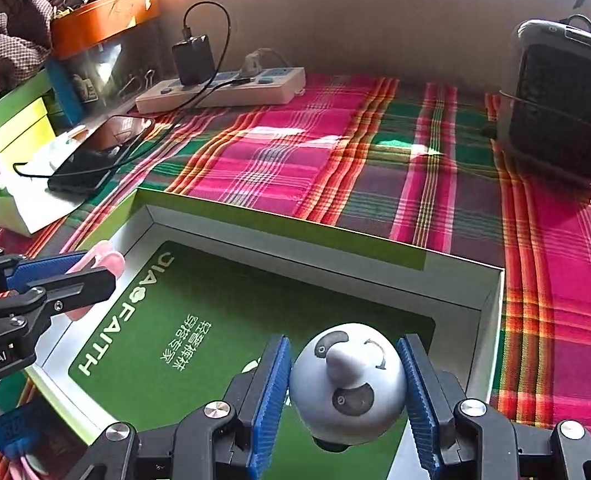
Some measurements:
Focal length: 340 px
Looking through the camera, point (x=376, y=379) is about 0.094 m away.
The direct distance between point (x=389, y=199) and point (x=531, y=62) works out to 0.162 m.
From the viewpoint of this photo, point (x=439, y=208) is 0.222 m away.
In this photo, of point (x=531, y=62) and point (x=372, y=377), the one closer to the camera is point (x=372, y=377).
